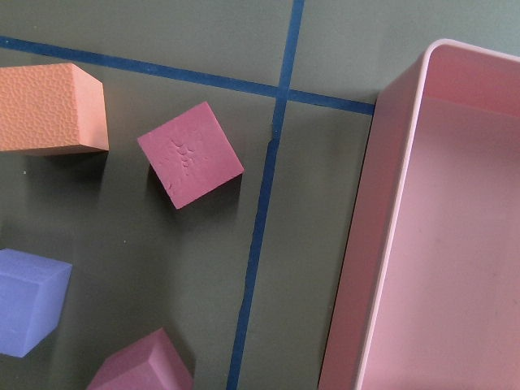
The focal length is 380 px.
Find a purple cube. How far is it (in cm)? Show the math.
Pixel: (33, 280)
Endpoints: (13, 356), (36, 256)
Span in pixels = sqrt((36 - 13)^2 + (356 - 256)^2) = 103 px
Actual span: about 8.3 cm
Distance from the camera = focal length * actual span / span in pixels = 380 * 8.3 / 103 = 30.6 cm
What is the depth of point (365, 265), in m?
0.29
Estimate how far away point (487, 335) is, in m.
0.37
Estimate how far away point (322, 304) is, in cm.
36.0
